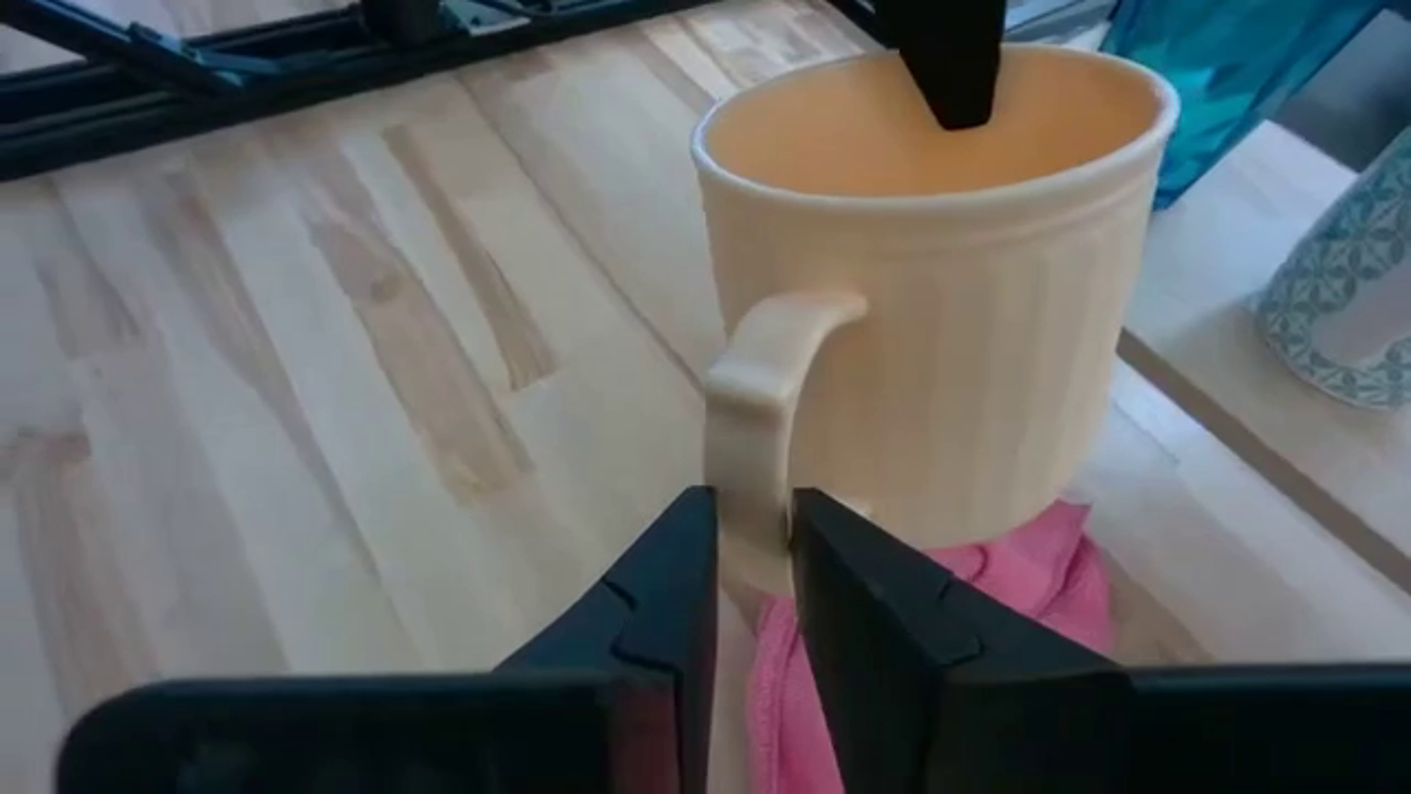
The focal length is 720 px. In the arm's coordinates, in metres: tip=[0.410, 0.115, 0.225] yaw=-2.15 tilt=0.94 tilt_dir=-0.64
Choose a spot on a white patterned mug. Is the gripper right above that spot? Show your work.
White patterned mug: at (1334, 301)
Where the gripper would land: (772, 517)
Offset right in the picture: about 0.213 m
Offset up in the picture: about 0.118 m
Picture right, in the arm's axes = (cos(yaw), sin(yaw)) = (cos(-2.15), sin(-2.15)) = (-0.547, -0.837)
Picture up, in the arm's axes = (-sin(yaw), cos(yaw)) = (0.837, -0.547)
Move = offset right * picture right + offset up * picture up = 0.213 * (-0.547, -0.837) + 0.118 * (0.837, -0.547) = (-0.018, -0.243) m
Goal = tip + move = (0.410, 0.115) + (-0.018, -0.243) = (0.392, -0.128) m
Length of the move = sqrt((-0.018)^2 + (-0.243)^2) = 0.244 m
Lined up (within 0.02 m)? 0.244 >= 0.02, so no
